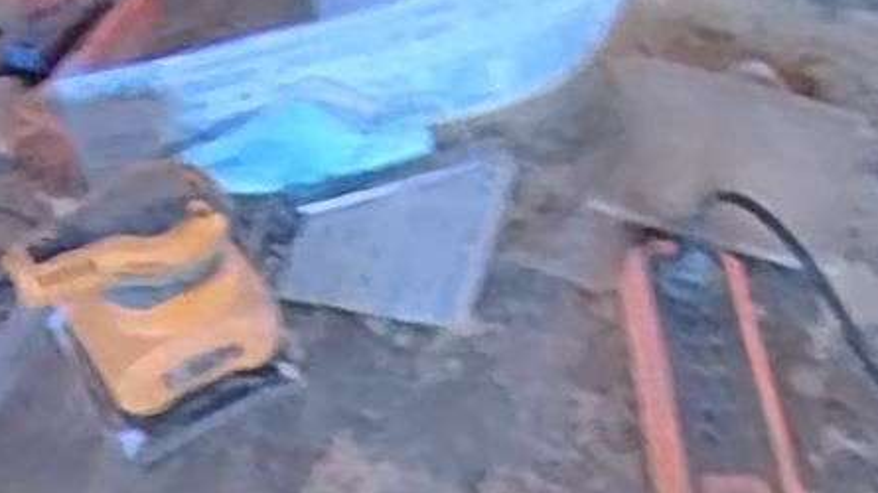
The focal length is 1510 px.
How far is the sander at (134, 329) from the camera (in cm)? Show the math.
Edge pixels: (89, 193), (214, 421)
Actual size ≈ 14.0 cm
Apparent size = √((214 − 89)² + (421 − 193)²) = 260 px
Distance from the camera = focal length × actual size ÷ apparent size = 1510 × 14.0 ÷ 260 = 81.3 cm
